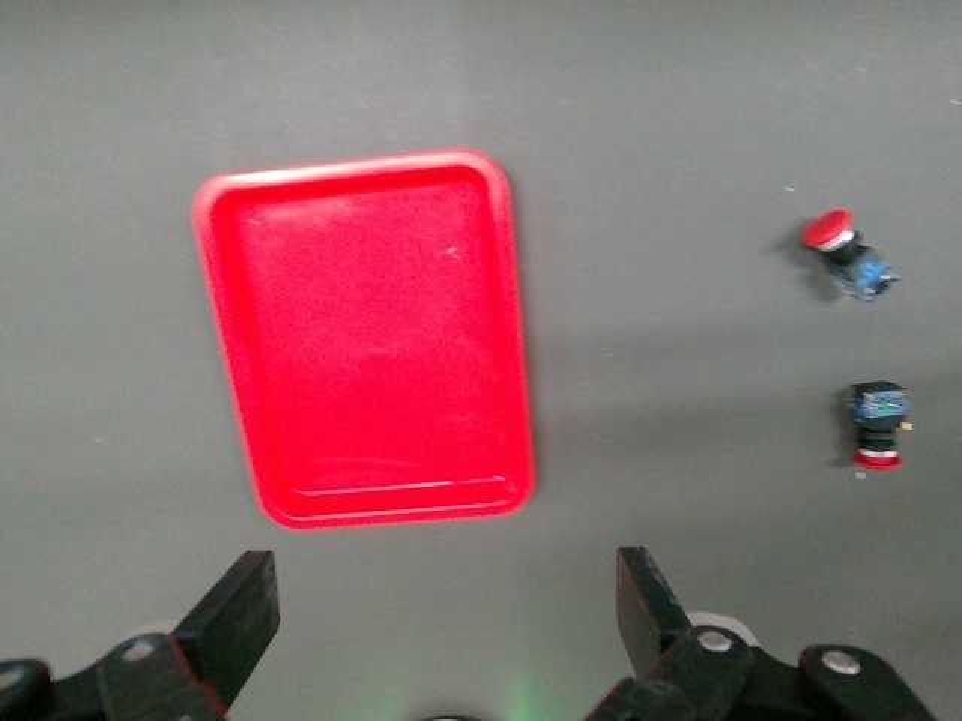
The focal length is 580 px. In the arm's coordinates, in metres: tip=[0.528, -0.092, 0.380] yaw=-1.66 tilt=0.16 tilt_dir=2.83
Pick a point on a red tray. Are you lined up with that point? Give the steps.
Red tray: at (363, 281)
Spot straight below the gripper: (488, 334)
Gap right in the image: about -0.113 m
Gap up in the image: about 0.051 m
Image right, in the arm's axes = (cos(yaw), sin(yaw)) = (cos(-1.66), sin(-1.66)) = (-0.089, -0.996)
Image up, in the arm's axes = (-sin(yaw), cos(yaw)) = (0.996, -0.089)
Move = gap right * image right + gap up * image up = -0.113 * (-0.089, -0.996) + 0.051 * (0.996, -0.089) = (0.061, 0.108) m
New position = tip + move = (0.528, -0.092) + (0.061, 0.108) = (0.589, 0.016) m
Length of the move = sqrt(0.061^2 + 0.108^2) = 0.124 m
Lined up (within 0.02 m)? 0.124 >= 0.02, so no
